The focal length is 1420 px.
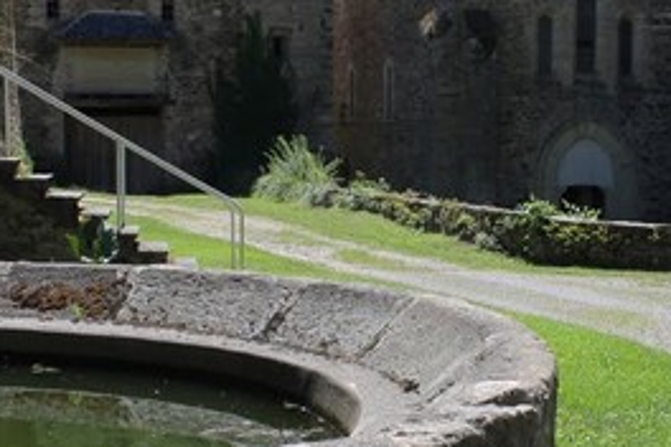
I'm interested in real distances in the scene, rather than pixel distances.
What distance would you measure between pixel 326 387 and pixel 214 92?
34.5 metres

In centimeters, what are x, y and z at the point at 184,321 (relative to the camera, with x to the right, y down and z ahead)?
(-70, 45, 659)

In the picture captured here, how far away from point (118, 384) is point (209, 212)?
2272 cm

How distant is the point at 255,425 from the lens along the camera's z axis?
5432 millimetres

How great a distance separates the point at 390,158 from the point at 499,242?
16.3 meters

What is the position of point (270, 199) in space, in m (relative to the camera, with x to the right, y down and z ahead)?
(-1.50, -0.56, 33.04)

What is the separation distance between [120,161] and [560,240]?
1026cm

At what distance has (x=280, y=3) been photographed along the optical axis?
130 feet

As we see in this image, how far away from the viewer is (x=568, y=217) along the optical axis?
71.5ft

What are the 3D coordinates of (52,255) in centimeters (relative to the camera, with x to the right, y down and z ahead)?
(-266, 30, 1340)

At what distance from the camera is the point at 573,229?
2144cm

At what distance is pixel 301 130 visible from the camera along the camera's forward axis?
39734 millimetres

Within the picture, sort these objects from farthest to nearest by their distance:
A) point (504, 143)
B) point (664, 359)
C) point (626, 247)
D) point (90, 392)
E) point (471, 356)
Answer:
point (504, 143), point (626, 247), point (664, 359), point (90, 392), point (471, 356)

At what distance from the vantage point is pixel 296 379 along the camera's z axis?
5.65m

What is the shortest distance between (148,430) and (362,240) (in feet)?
60.4

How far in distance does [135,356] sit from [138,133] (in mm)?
34047

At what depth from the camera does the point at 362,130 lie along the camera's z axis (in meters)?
40.8

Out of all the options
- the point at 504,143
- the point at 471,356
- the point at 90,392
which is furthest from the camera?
the point at 504,143

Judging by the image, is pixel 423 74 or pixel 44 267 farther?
pixel 423 74

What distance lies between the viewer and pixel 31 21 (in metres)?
38.4

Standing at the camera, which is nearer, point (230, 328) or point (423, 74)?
point (230, 328)

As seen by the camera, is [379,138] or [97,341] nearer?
[97,341]

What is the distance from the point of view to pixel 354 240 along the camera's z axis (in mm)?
23660
